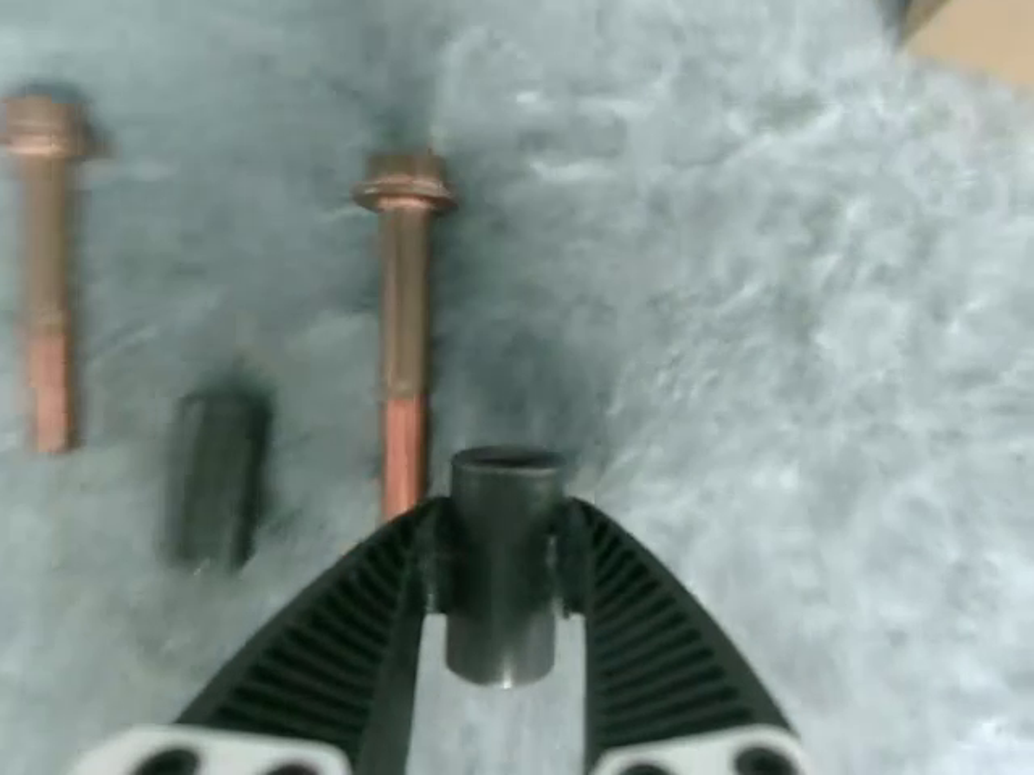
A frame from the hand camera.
Which is farther out, the short black cylindrical sleeve seen at (503, 557) or the loose black sleeve seen at (220, 477)?
Answer: the loose black sleeve
Estimate the physical length of the loose black sleeve seen at (220, 477) from the picture.
Answer: 4.0 centimetres
Along the viewing direction, how far away is the long copper-coloured hex-head bolt?
Answer: 15.1 centimetres
